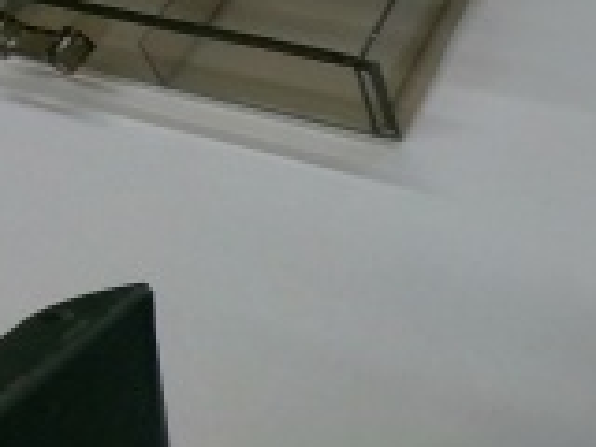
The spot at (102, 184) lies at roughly 24.8 cm from the camera.
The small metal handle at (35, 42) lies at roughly 26.8 cm from the camera.
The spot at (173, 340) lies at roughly 20.9 cm from the camera.
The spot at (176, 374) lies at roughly 20.3 cm from the camera.
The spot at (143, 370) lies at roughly 8.9 cm from the camera.
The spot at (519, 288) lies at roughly 19.1 cm from the camera.
